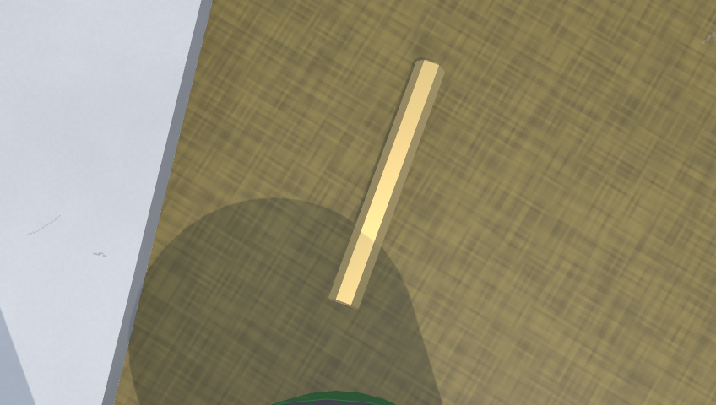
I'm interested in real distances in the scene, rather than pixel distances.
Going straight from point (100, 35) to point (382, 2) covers seven centimetres.
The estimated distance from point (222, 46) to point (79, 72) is four centimetres.
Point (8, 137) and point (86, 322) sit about five centimetres from each other.
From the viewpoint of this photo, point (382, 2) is twenty-seven centimetres away.
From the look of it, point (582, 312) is twenty-six centimetres from the camera.
